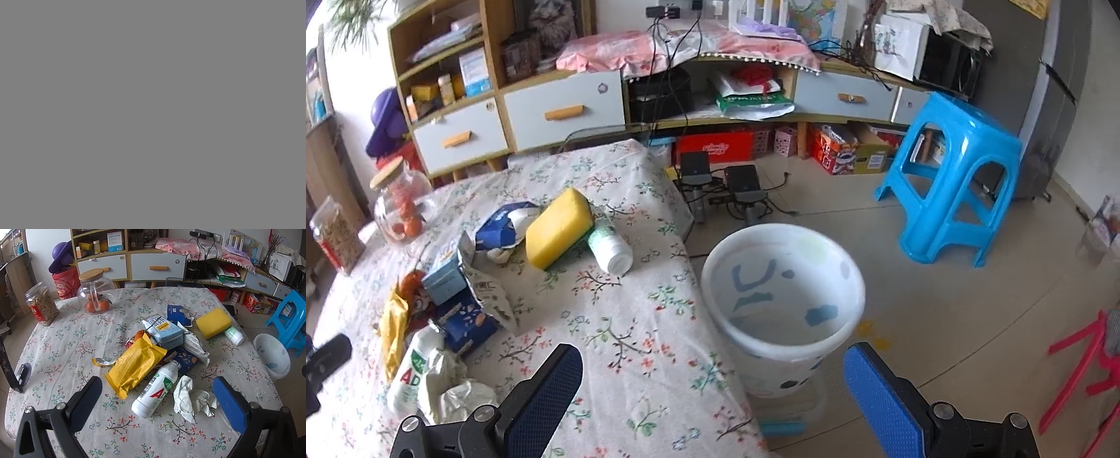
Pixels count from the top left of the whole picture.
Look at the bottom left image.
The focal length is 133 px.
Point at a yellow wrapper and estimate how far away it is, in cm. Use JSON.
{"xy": [136, 364], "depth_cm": 22.4}
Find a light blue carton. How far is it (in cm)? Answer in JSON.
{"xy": [165, 332], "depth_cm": 26.6}
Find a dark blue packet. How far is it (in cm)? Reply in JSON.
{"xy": [184, 361], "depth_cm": 26.6}
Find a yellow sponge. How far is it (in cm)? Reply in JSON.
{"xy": [214, 322], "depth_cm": 32.5}
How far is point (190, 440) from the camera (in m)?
0.18
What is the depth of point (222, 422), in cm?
19.5
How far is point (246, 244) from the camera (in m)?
0.81
